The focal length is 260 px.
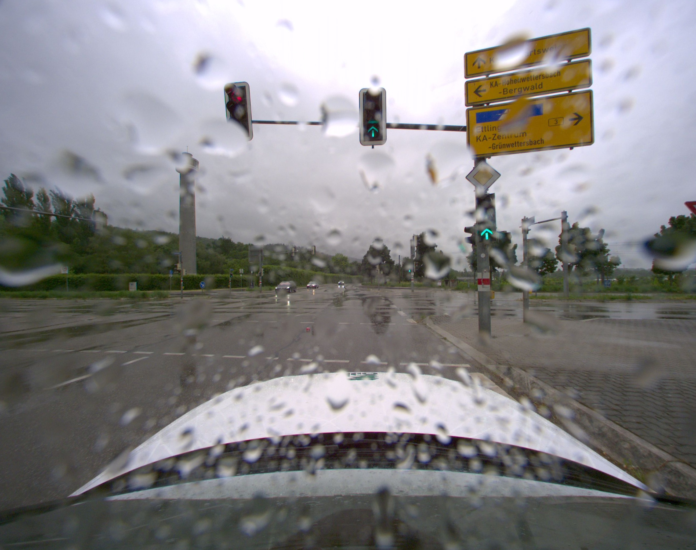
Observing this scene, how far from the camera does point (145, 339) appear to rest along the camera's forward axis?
6.92 meters

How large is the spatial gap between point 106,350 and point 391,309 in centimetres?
994

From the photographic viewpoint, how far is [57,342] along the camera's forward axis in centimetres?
675

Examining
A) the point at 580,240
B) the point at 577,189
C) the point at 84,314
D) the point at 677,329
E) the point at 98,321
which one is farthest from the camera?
the point at 580,240

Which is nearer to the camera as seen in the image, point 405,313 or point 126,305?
point 405,313

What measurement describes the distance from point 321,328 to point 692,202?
30.0 feet

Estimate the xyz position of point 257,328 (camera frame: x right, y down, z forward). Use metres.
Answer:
(-3.02, 1.72, 8.23)

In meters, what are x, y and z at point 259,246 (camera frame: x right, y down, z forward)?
(-13.58, -3.89, 37.95)

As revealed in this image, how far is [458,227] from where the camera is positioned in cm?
670

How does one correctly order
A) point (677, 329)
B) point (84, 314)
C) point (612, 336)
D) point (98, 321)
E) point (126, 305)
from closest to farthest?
1. point (612, 336)
2. point (677, 329)
3. point (98, 321)
4. point (84, 314)
5. point (126, 305)

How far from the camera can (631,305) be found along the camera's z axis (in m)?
13.5

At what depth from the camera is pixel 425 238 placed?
143 ft

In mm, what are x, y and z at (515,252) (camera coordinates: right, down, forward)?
(22715, -2843, 36370)

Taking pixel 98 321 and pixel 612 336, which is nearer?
pixel 612 336

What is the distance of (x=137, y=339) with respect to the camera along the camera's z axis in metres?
6.94

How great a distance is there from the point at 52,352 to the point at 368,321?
803 centimetres

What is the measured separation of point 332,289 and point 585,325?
30.8 m

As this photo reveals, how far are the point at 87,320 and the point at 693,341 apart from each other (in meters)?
19.4

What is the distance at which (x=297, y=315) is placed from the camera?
438 inches

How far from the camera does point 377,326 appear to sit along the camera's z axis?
821 centimetres

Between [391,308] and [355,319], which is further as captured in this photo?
[391,308]

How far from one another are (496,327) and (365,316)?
15.0ft

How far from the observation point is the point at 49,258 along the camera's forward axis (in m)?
76.7
